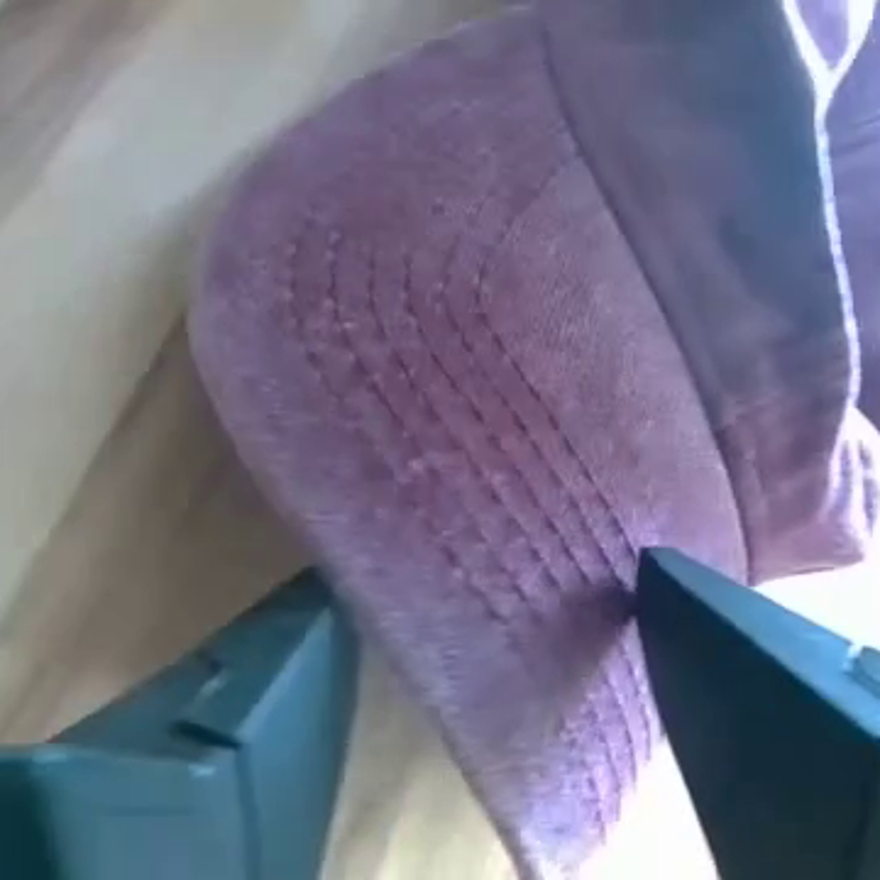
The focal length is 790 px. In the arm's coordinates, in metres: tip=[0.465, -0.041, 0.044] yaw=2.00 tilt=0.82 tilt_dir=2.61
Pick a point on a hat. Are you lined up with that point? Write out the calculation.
Hat: at (551, 333)
Where the gripper would land if lowered straight down: (512, 574)
Offset right in the image: about 0.001 m
Offset up in the image: about 0.033 m
Image right, in the arm's axes = (cos(yaw), sin(yaw)) = (cos(2.00), sin(2.00)) = (-0.416, 0.909)
Image up, in the arm's axes = (-sin(yaw), cos(yaw)) = (-0.909, -0.416)
Move = offset right * image right + offset up * image up = 0.001 * (-0.416, 0.909) + 0.033 * (-0.909, -0.416) = (-0.030, -0.013) m
Goal = tip + move = (0.465, -0.041) + (-0.030, -0.013) = (0.435, -0.054) m
Distance to move = sqrt((-0.030)^2 + (-0.013)^2) = 0.033 m
Lined up (within 0.02 m)? 0.033 >= 0.02, so no
